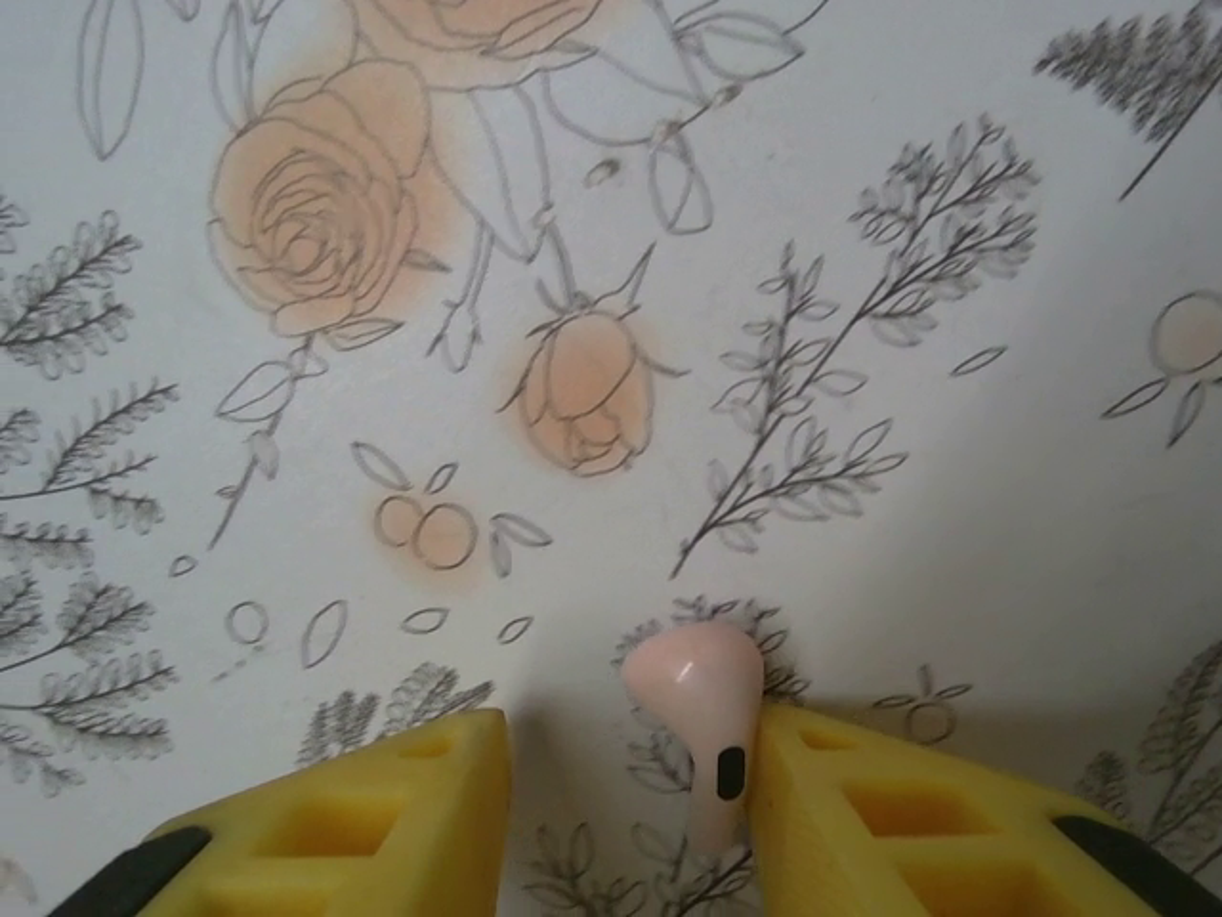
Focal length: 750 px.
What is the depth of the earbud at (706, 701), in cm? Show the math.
Real size ≈ 2.1 cm
Opposite edges: (675, 627), (745, 794)
Size in pixels = sqrt((745 - 675)^2 + (794 - 627)^2) = 181 px
Distance from the camera = focal length * real size / size in pixels = 750 * 2.1 / 181 = 8.7 cm
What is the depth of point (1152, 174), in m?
0.075
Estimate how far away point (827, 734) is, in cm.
8.1
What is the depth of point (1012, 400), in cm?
8.2
